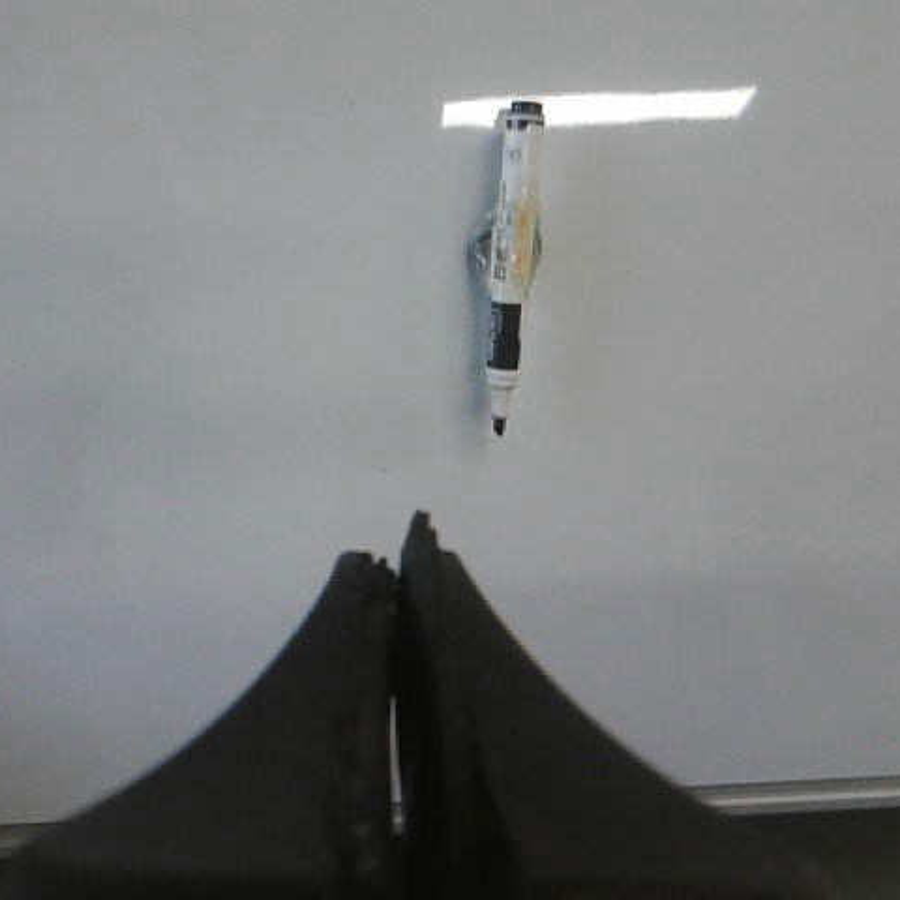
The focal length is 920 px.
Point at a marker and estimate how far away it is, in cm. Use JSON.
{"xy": [516, 216], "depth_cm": 36.8}
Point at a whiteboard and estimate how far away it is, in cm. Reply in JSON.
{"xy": [141, 300], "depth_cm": 39.5}
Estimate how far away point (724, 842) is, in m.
0.061
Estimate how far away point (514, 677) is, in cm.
8.7
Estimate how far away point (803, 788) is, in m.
0.461
